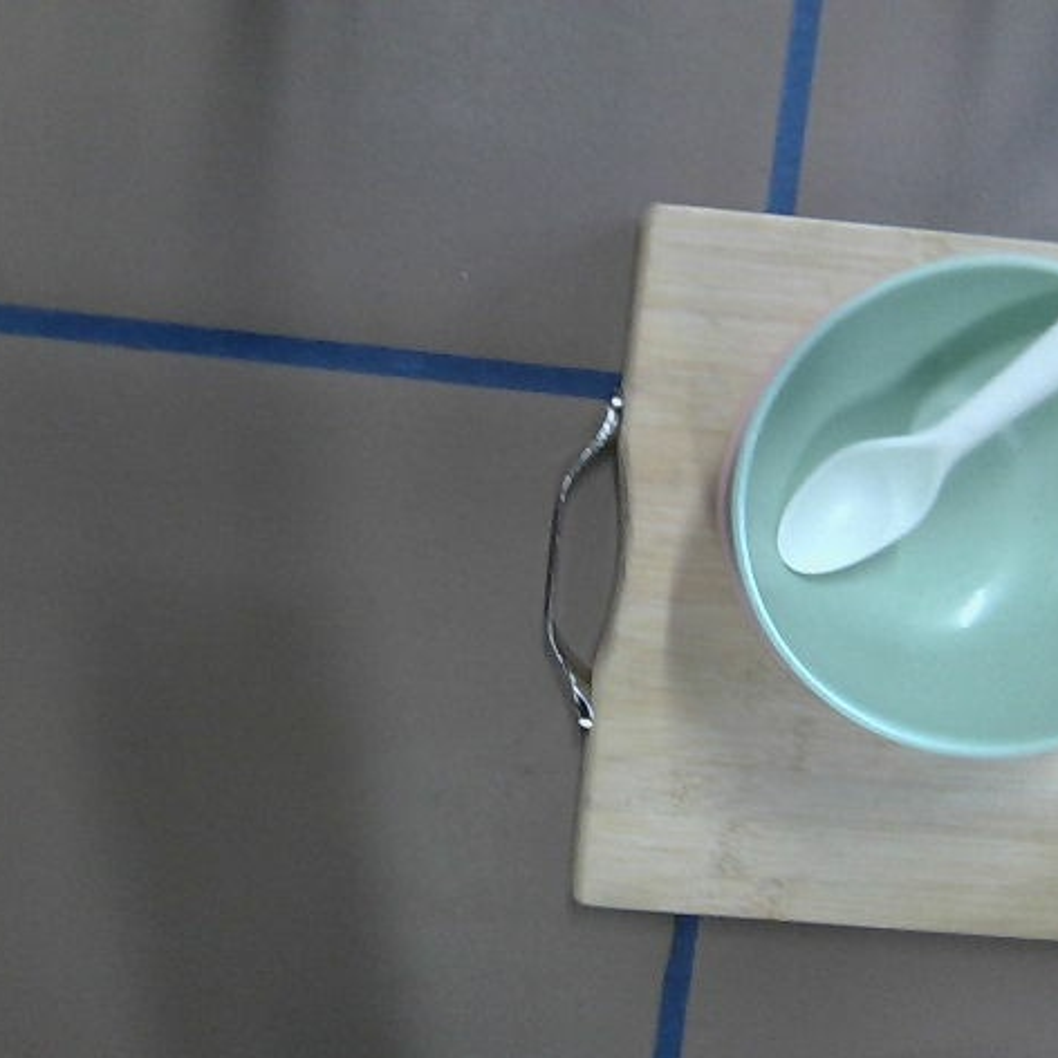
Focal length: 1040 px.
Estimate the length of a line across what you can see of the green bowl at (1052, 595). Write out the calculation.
Physical span ≈ 13.4 cm
Edge pixels: (973, 258), (973, 756)
Apparent span = 756 - 258 = 498 px
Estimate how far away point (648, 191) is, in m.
0.352
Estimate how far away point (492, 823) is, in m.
0.363
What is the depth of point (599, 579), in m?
0.360
